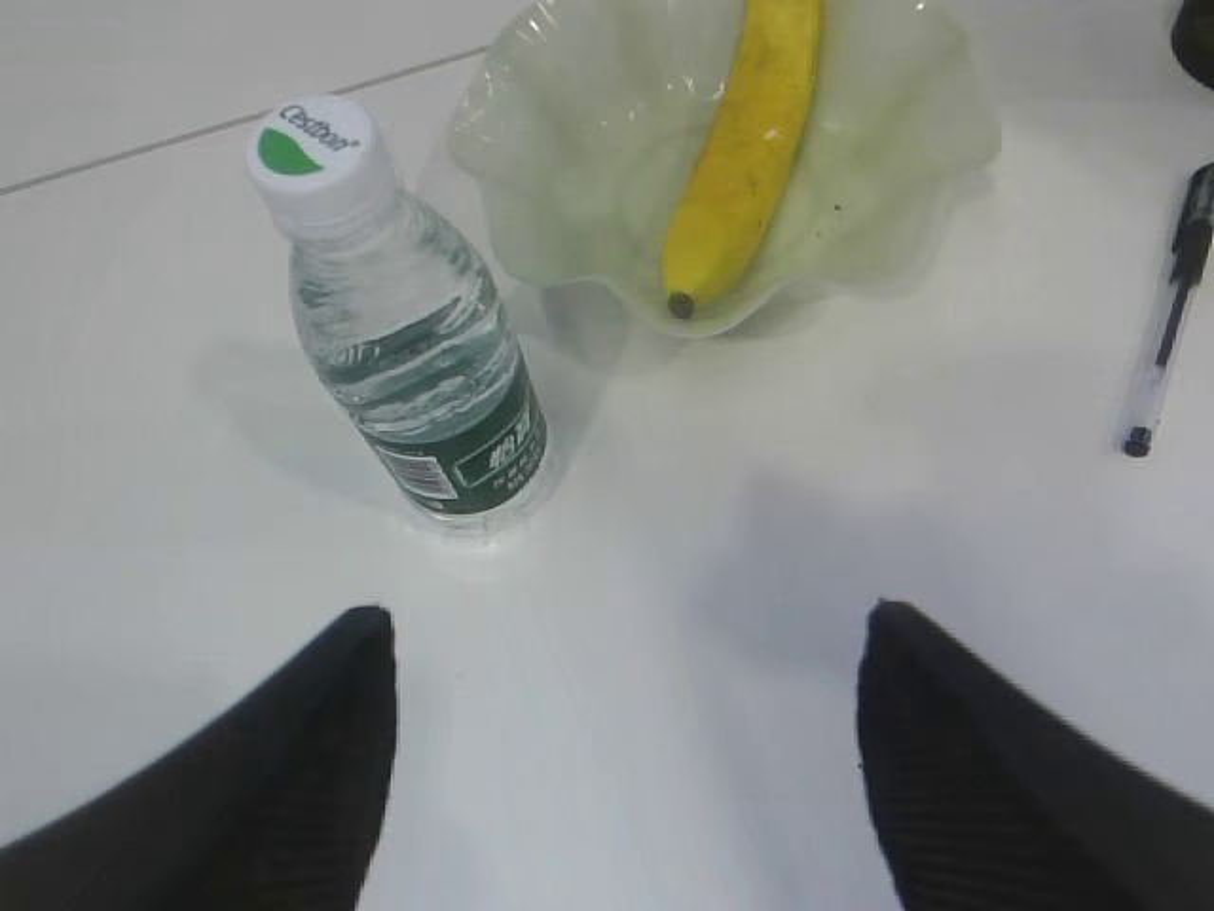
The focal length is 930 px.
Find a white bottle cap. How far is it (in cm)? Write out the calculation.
Pixel: (323, 169)
Opposite edges: (289, 103), (350, 225)
Size in the image = sqrt((350 - 289)^2 + (225 - 103)^2) = 136 px
Real size: about 3.2 cm
Distance from the camera = focal length * real size / size in the image = 930 * 3.2 / 136 = 21.9 cm
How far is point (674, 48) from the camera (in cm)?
44.4
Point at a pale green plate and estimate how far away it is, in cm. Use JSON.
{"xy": [579, 128], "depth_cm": 43.6}
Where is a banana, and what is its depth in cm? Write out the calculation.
Pixel: (740, 179)
Opposite edges: (706, 143), (788, 172)
Size in the image = sqrt((788 - 706)^2 + (172 - 143)^2) = 87 px
Real size: about 3.7 cm
Distance from the camera = focal length * real size / size in the image = 930 * 3.7 / 87 = 39.6 cm
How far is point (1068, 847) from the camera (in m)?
0.07
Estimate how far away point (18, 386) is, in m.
0.42
